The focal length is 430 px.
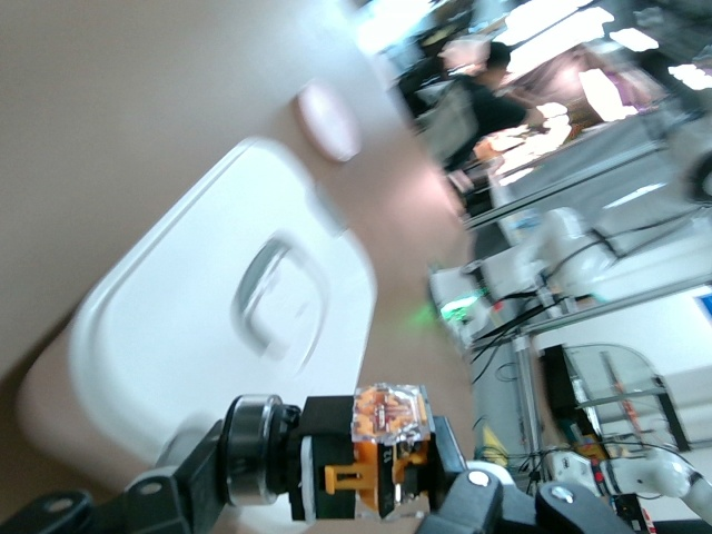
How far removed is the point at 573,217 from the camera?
1080 mm

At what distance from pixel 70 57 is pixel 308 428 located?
55.7 cm

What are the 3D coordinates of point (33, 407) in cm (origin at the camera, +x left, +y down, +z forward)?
(23.1, 9.6, 30.3)

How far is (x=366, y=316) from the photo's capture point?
0.502 meters

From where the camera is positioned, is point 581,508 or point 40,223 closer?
point 581,508

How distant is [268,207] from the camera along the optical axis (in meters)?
0.426

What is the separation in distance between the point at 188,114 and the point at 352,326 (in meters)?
0.403

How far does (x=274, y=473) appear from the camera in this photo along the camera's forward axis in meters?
0.131

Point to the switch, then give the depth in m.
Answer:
(378,451), 0.124 m

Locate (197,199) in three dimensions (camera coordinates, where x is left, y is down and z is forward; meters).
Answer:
(0.134, -0.059, 0.354)

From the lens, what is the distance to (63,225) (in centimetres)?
40.5

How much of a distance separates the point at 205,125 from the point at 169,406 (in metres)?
0.496

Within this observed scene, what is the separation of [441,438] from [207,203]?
295 millimetres

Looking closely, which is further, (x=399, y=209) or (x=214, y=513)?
(x=399, y=209)

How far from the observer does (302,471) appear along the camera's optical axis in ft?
0.415

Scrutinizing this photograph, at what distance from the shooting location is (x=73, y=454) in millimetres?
304

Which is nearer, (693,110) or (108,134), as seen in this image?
(108,134)

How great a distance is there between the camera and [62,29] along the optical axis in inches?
19.40
